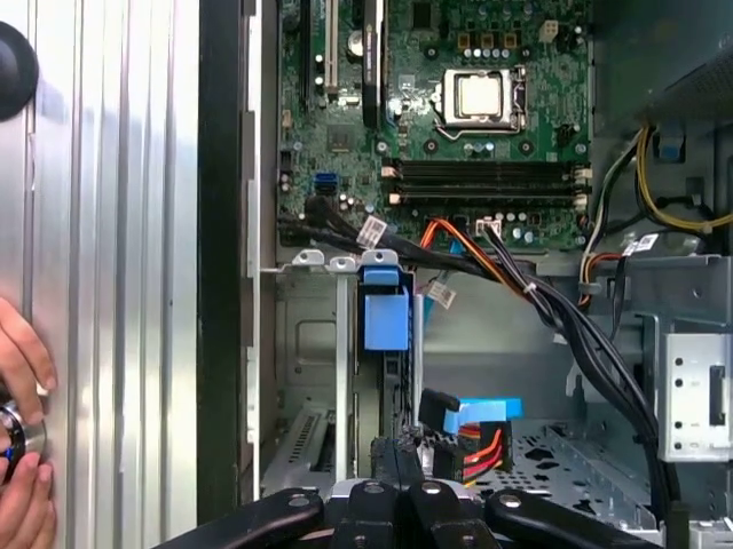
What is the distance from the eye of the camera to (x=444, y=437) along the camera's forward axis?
171 mm

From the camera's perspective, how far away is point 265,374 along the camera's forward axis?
32.2 cm

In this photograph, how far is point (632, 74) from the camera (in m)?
0.311

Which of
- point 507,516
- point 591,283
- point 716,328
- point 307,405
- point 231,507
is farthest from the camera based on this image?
point 307,405

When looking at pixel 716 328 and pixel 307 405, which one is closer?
pixel 716 328

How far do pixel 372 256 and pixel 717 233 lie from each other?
0.312 meters

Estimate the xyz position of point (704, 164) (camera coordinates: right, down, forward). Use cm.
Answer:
(27.6, -9.4, 36.5)

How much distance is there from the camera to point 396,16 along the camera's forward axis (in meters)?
0.358

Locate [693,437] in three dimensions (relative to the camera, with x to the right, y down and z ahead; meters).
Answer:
(0.154, 0.075, 0.212)

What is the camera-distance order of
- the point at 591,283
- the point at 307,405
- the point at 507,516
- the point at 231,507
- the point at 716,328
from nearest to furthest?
1. the point at 507,516
2. the point at 231,507
3. the point at 716,328
4. the point at 591,283
5. the point at 307,405

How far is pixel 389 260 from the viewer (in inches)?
8.49

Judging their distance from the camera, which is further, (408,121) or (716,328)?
(408,121)

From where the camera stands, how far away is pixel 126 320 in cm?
37.9

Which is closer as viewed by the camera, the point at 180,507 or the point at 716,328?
the point at 716,328

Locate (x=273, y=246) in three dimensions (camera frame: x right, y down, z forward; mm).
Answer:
(-73, -26, 352)

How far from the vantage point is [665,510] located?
0.219m

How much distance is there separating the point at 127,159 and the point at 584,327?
14.80 inches

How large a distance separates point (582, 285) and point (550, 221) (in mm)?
57

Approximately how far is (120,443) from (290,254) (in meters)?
0.219

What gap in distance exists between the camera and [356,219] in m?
0.356

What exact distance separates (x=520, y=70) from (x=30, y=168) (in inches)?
16.21

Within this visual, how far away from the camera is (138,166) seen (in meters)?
0.379

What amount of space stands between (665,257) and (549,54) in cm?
19.6
